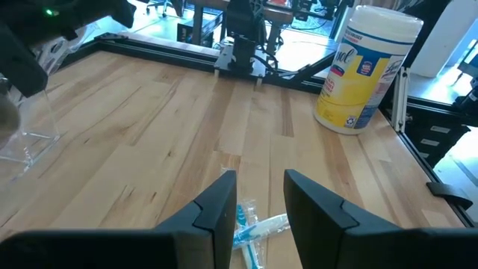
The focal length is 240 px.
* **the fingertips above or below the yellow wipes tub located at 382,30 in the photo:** below
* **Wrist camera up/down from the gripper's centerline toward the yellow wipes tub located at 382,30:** up
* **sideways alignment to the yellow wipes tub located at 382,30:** right by 20.1 cm
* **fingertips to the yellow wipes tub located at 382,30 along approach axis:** 29.5 cm
